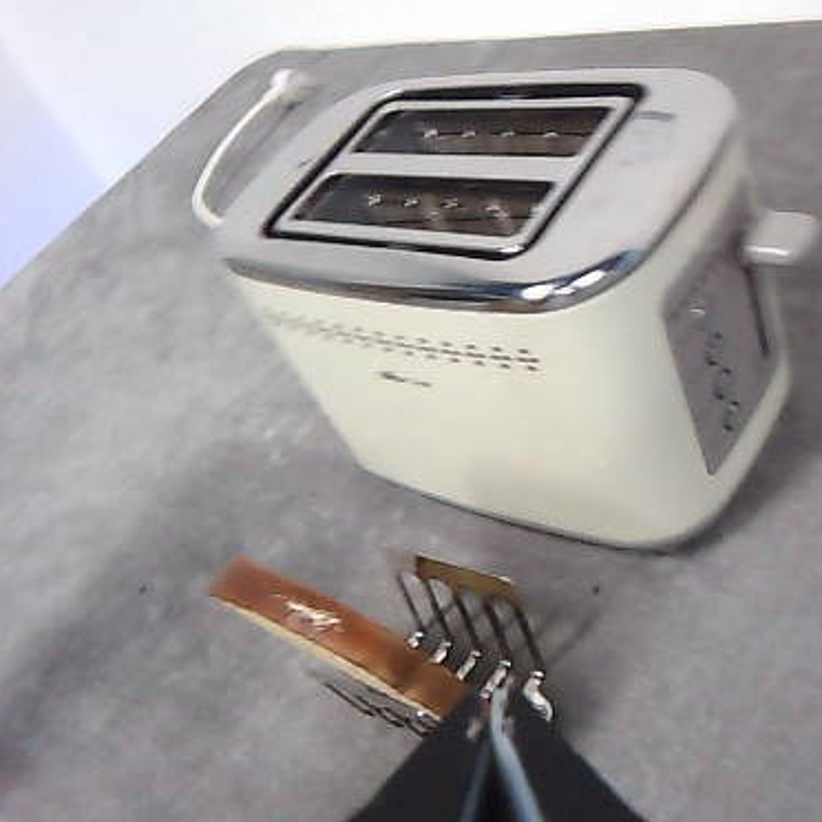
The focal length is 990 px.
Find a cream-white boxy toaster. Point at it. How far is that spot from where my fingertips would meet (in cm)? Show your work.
Where the fingertips would meet: at (500, 762), depth ≈ 12.3 cm
Cream-white boxy toaster: at (507, 272), depth ≈ 38.5 cm
Forward = object depth - fingertip depth = 38.5 - 12.3 = 26.2 cm
Right of the fingertips ≈ 0.5 cm
Down from the fingertips ≈ -12.6 cm
Straight-line distance = √(forward² + right² + down²) = √(26.2² + 0.5² + (-12.6)²) = 29.1 cm
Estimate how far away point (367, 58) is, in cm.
102.6
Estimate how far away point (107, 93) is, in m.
1.411
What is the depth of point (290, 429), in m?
0.673
